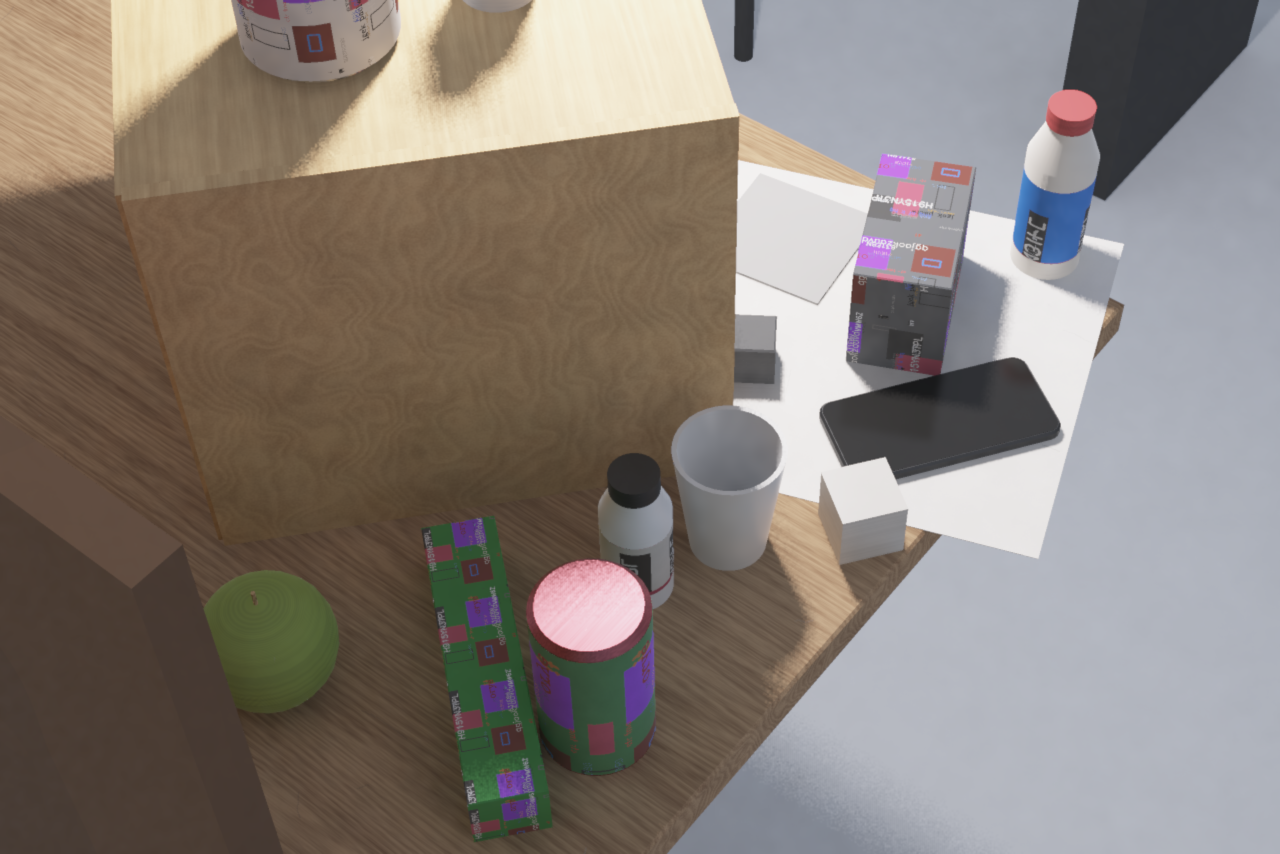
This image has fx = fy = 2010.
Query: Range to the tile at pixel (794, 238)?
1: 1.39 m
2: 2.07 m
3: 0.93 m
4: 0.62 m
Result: 1
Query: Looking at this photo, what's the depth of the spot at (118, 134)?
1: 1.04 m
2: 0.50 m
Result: 1
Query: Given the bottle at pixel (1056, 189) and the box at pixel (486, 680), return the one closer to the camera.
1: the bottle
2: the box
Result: 2
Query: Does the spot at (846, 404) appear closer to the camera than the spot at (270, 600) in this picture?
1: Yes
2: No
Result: 2
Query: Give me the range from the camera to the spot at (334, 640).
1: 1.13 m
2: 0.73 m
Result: 1
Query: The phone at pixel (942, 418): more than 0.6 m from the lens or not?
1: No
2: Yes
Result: 2
